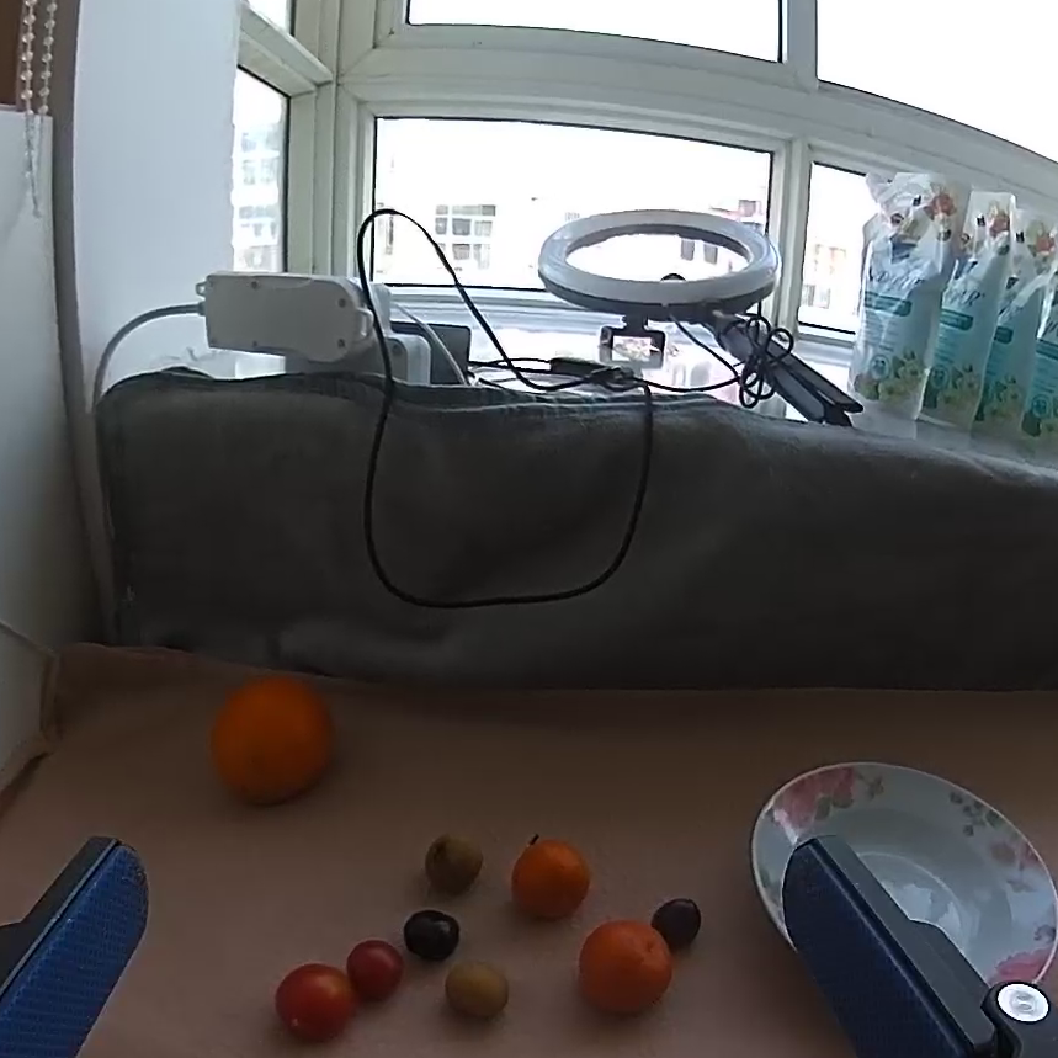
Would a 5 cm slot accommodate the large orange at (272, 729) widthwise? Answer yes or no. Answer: no
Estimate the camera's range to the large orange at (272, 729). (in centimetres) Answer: 38.8 cm
